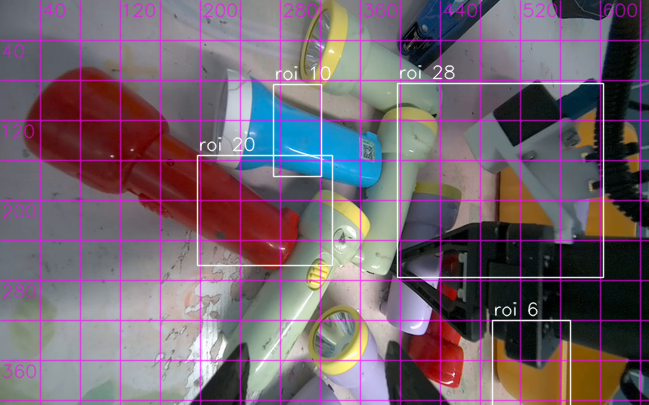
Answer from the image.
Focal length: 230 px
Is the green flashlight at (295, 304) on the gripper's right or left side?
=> left
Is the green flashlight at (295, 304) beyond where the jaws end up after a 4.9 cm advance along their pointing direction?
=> no
